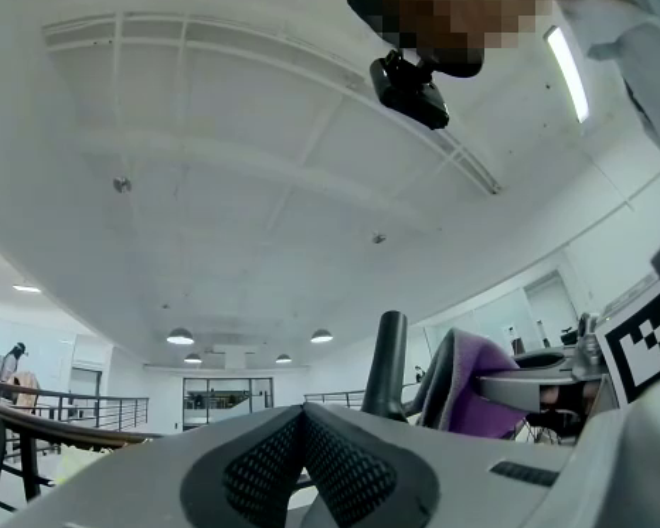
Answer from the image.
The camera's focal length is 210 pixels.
closer one (point column 353, row 334, point column 461, row 171) ... point column 461, row 171
greater camera distance (point column 312, row 319, point column 414, row 280) ... point column 312, row 319
point column 448, row 205 to point column 353, row 334 dist ... 3.71 meters
depth reading for point column 452, row 299 ... 3.50 meters
